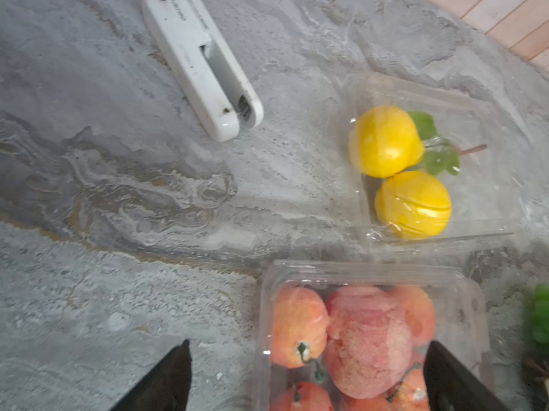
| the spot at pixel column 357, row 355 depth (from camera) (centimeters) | 16.6 |
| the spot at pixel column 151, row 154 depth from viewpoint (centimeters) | 20.3 |
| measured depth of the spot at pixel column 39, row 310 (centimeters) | 17.0 |
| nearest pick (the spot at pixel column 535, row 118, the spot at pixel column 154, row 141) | spot at pixel column 154, row 141 |
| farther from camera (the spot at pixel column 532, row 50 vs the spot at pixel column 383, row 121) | spot at pixel column 532, row 50 |
